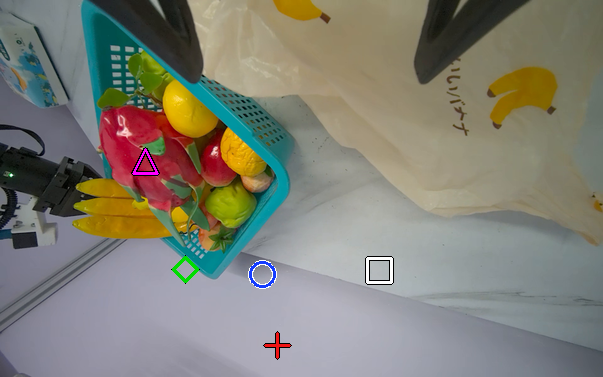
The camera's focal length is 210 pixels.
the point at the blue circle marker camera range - 51 centimetres.
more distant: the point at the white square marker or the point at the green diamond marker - The point at the green diamond marker.
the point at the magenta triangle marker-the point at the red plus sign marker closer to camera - The point at the magenta triangle marker.
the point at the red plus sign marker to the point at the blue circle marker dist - 15 centimetres.
